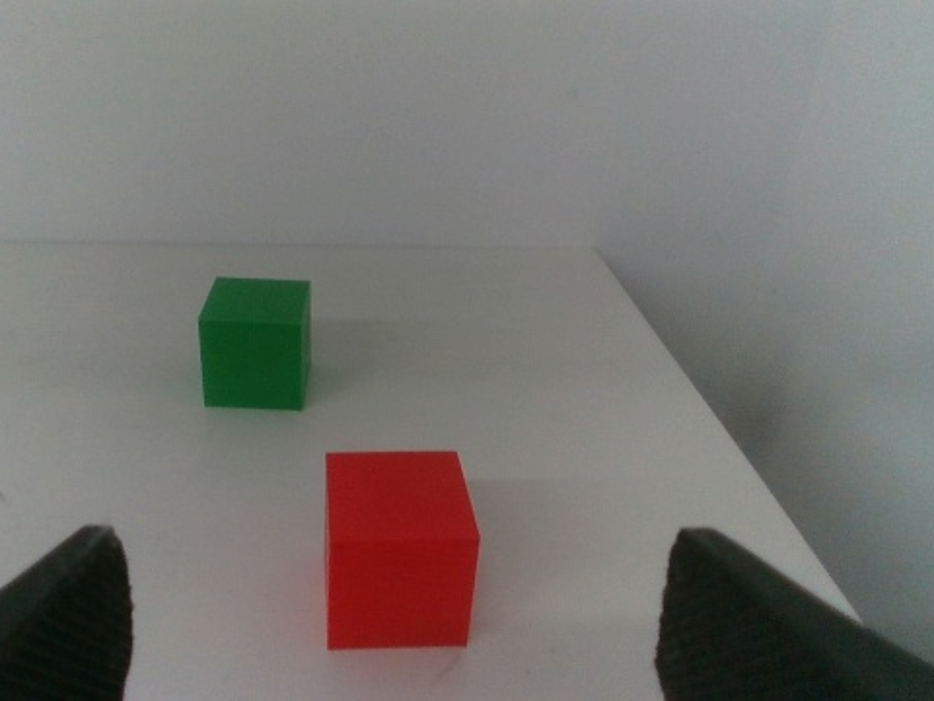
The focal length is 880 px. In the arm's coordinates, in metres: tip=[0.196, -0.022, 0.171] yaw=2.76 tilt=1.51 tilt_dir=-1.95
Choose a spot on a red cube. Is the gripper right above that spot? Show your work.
Red cube: at (399, 550)
Where the gripper would land: below the picture
Gap right in the picture: about 0.009 m
Gap up in the picture: about 0.142 m
Picture right, in the arm's axes = (cos(yaw), sin(yaw)) = (cos(2.76), sin(2.76)) = (-0.928, 0.372)
Picture up, in the arm's axes = (-sin(yaw), cos(yaw)) = (-0.372, -0.928)
Move = gap right * picture right + gap up * picture up = 0.009 * (-0.928, 0.372) + 0.142 * (-0.372, -0.928) = (-0.061, -0.128) m
Target = tip + move = (0.196, -0.022) + (-0.061, -0.128) = (0.135, -0.150) m
Length of the move = sqrt((-0.061)^2 + (-0.128)^2) = 0.142 m
Lined up (within 0.02 m)? 0.142 >= 0.02, so no
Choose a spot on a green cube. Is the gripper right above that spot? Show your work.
Green cube: at (255, 341)
Where the gripper would land: below the picture
Gap right in the picture: about -0.055 m
Gap up in the picture: about 0.298 m
Picture right, in the arm's axes = (cos(yaw), sin(yaw)) = (cos(2.76), sin(2.76)) = (-0.928, 0.372)
Picture up, in the arm's axes = (-sin(yaw), cos(yaw)) = (-0.372, -0.928)
Move = gap right * picture right + gap up * picture up = -0.055 * (-0.928, 0.372) + 0.298 * (-0.372, -0.928) = (-0.060, -0.297) m
Target = tip + move = (0.196, -0.022) + (-0.060, -0.297) = (0.136, -0.319) m
Length of the move = sqrt((-0.060)^2 + (-0.297)^2) = 0.303 m
Lined up (within 0.02 m)? 0.303 >= 0.02, so no
